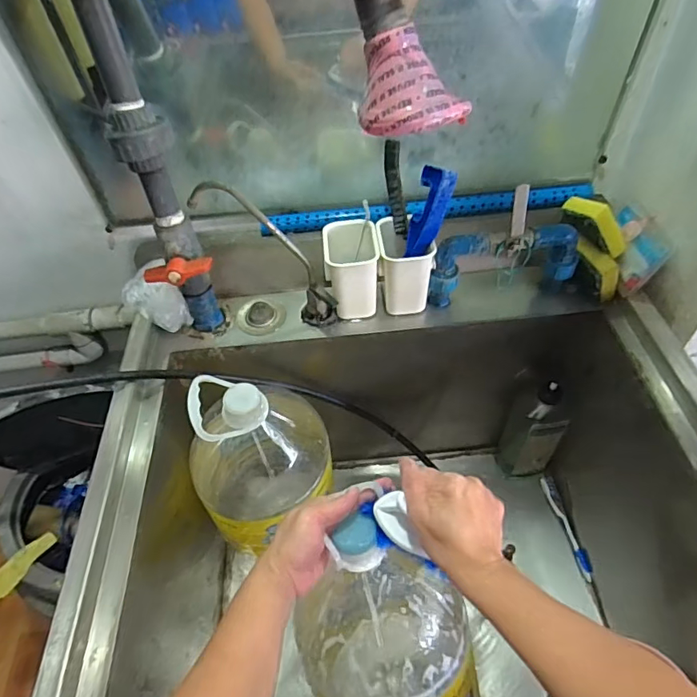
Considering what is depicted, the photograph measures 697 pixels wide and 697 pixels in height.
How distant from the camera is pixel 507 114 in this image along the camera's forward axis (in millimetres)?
675

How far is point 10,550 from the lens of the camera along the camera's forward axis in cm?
81.2

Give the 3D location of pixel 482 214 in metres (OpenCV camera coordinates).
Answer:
(0.202, -0.204, 0.765)

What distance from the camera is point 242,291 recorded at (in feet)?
2.689

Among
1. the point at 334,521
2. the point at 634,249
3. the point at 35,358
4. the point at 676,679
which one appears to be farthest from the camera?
the point at 35,358

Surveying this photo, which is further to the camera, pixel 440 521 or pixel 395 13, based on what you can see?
pixel 440 521

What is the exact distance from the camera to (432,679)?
492mm

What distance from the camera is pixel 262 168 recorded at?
71.7cm

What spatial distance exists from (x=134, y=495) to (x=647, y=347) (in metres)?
0.667

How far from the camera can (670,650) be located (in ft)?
2.814

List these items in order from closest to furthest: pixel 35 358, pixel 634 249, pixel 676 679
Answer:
pixel 676 679 < pixel 634 249 < pixel 35 358

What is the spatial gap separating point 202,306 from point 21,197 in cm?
33.3

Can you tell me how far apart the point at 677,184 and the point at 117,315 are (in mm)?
871

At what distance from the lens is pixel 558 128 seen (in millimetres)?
698

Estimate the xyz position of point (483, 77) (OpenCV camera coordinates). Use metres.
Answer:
(0.170, -0.342, 0.634)

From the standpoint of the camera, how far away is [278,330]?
73.2cm

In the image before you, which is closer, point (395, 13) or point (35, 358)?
point (395, 13)

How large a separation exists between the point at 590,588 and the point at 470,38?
855mm

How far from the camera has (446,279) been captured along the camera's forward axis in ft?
2.281

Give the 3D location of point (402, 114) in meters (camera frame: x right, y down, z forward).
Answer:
(0.032, -0.139, 0.297)

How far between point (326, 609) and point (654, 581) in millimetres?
677

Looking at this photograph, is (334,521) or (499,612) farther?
(334,521)

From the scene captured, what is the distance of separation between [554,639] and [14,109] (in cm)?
80.8
